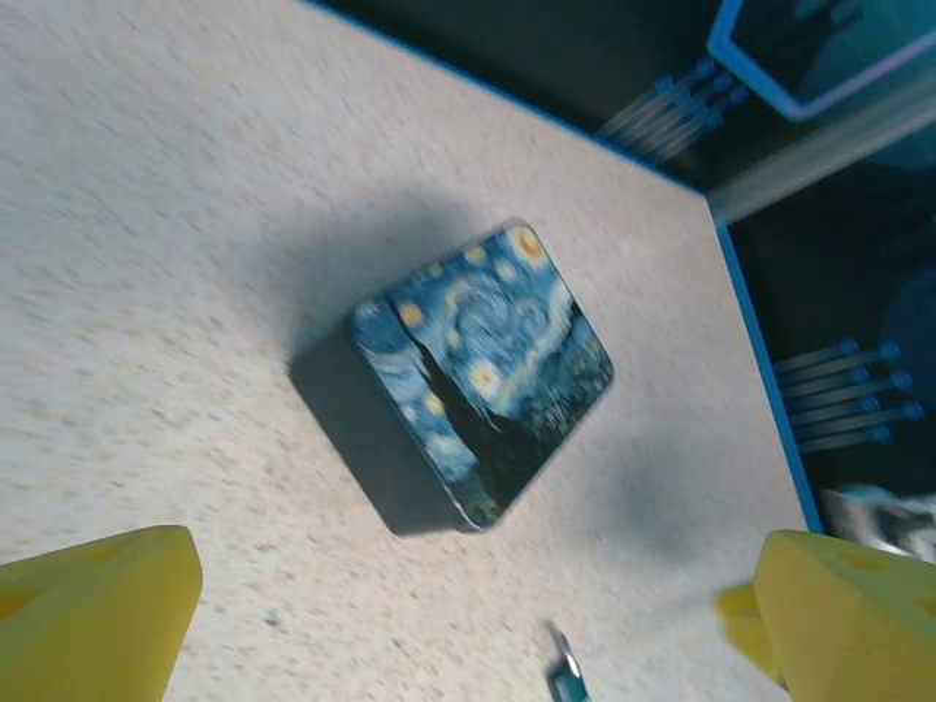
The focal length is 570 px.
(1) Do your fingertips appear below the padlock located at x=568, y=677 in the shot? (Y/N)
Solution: N.
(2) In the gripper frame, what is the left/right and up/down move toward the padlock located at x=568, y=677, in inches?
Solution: Shift 2.4 in right and 11.3 in down.
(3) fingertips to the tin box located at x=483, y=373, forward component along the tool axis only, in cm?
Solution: Around 20.5 cm forward.
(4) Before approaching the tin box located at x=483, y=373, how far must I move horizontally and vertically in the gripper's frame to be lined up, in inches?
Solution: Move 0.1 in right and 3.2 in down.
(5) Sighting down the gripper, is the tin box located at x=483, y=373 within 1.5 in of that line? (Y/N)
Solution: N
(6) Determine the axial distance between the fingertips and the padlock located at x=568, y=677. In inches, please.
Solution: About 6.5 in along the axis.
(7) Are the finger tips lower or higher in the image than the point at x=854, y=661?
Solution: The finger tips are higher in the image.
